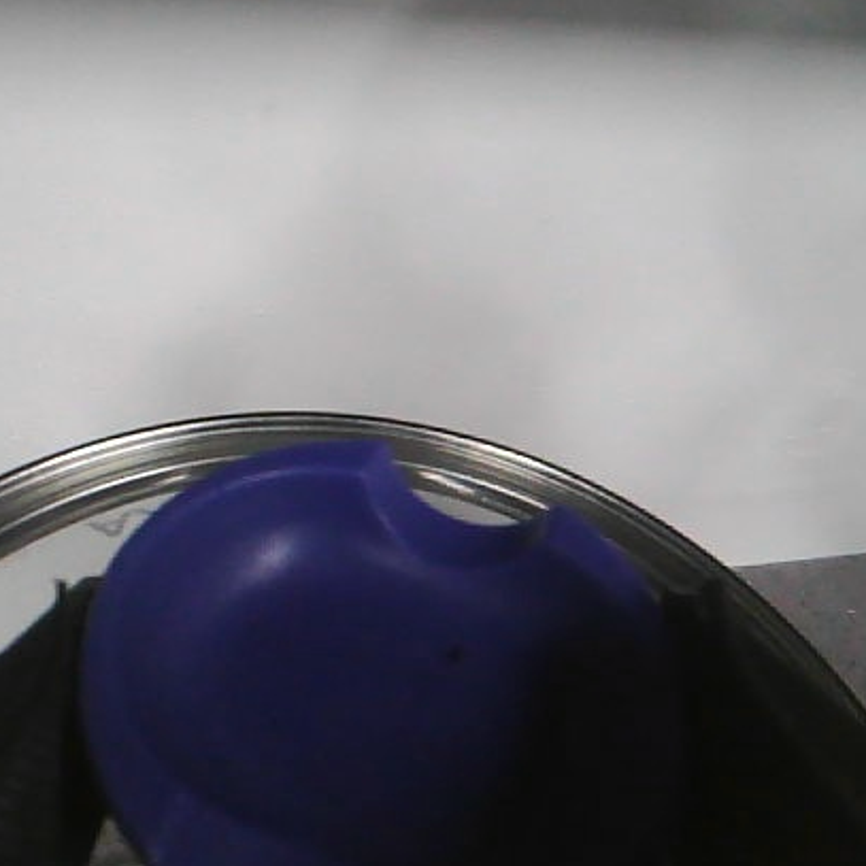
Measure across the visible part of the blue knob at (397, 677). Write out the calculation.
Physical span: about 5.3 cm
Edge pixels: (84, 677), (673, 677)
Apparent span = 673 - 84 = 589 px
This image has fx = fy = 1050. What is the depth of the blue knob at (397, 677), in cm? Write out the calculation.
Distance from the camera = focal length * physical span / apparent span = 1050 * 5.3 / 589 = 9.4 cm
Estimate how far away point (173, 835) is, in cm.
8.6
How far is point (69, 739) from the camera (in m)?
0.09
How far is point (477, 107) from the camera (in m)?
0.33
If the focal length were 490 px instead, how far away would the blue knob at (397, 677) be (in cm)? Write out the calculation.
Distance from the camera = focal length * physical span / apparent span = 490 * 5.3 / 589 = 4.4 cm
